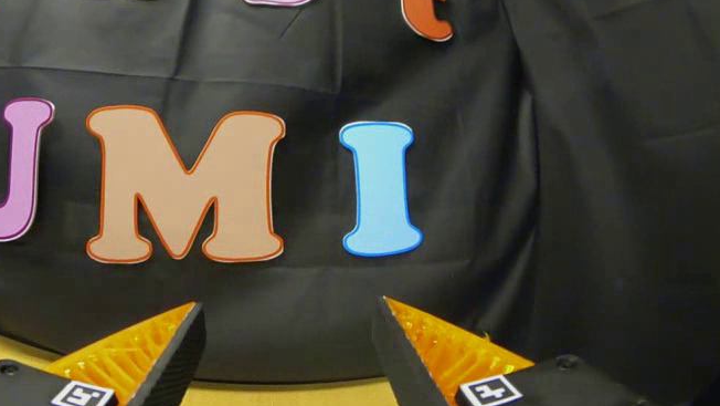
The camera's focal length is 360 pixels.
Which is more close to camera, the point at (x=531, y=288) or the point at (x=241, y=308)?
point at (x=241, y=308)
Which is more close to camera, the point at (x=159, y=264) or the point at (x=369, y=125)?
point at (x=159, y=264)
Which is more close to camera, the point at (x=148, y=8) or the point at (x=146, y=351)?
point at (x=146, y=351)
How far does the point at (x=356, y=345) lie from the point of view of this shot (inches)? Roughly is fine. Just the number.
27
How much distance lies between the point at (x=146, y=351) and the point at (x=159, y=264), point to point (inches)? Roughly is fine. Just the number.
21
